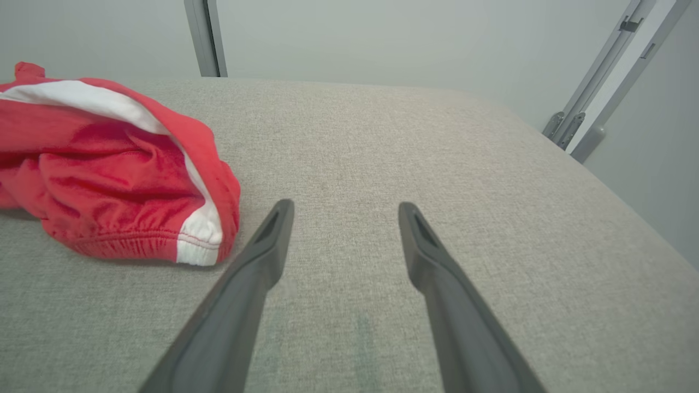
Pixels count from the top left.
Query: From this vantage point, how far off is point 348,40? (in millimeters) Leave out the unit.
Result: 623
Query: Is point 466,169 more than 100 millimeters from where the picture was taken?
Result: Yes
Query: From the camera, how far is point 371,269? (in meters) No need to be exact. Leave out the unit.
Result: 0.17
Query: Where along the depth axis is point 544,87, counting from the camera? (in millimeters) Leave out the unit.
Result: 731
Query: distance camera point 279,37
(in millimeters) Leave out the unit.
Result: 608
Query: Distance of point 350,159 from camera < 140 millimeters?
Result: No
